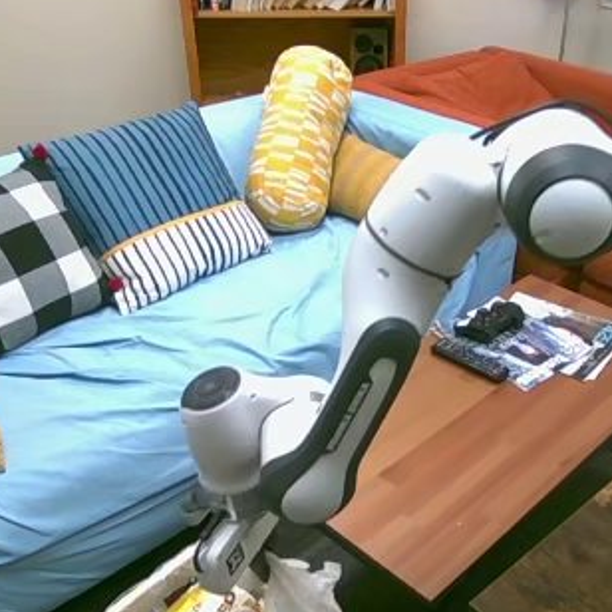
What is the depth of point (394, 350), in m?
0.762
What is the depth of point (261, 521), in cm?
98.8
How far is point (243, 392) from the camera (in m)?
0.847
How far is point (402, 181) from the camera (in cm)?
73.9
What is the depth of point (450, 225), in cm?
73.3
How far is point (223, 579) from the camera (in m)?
0.931
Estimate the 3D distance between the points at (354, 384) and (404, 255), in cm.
13.4
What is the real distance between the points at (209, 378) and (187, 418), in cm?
5.0
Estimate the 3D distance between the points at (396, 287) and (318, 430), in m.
0.164
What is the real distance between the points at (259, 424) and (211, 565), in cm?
17.7
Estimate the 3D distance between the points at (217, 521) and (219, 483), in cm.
5.2
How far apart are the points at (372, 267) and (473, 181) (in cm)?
12.6
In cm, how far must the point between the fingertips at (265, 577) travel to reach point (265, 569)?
3.7
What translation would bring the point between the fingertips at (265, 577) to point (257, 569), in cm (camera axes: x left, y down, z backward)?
0.5, -1.9, 3.2
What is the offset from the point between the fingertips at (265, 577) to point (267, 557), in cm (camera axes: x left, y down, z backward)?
-0.8, -3.5, 3.3
